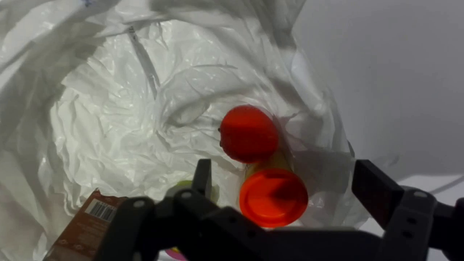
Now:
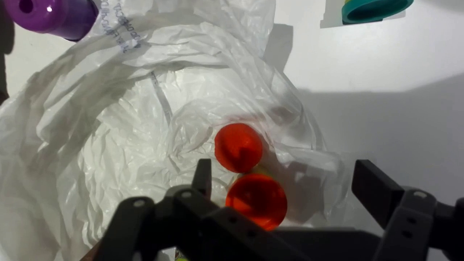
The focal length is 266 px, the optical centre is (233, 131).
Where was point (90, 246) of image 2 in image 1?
[71, 215]
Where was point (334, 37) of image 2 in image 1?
out of view
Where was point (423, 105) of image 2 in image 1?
[449, 14]
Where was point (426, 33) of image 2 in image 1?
out of view
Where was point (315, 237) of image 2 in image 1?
on the gripper
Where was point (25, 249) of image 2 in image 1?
out of view
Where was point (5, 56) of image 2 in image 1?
out of view
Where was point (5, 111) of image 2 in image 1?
out of view
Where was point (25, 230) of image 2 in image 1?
out of view
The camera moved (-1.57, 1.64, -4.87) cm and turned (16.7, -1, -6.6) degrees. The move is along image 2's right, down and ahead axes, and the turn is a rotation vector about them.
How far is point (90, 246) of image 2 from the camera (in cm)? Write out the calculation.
In image 1: (71, 215)
Lens distortion: small
Corrected for the turn = (71, 215) rotated by (-16.7, 1, 6.6) degrees = (41, 287)
Disparity in x = 41 − 90 = -49 px
Pixels from centre = 41 − 233 = -192 px
Depth = (focal length × move right − pixels from centre × move ahead) / disparity = (266 × (-1.57) − (-192) × (-4.87)) / (-49) = (-417.62 − 935.04) / (-49) = -1352.66 / (-49) = 27.6 cm
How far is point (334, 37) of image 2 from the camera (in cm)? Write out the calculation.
In image 1: out of view, so can't triangulate
Depth ≈ 24.2 cm
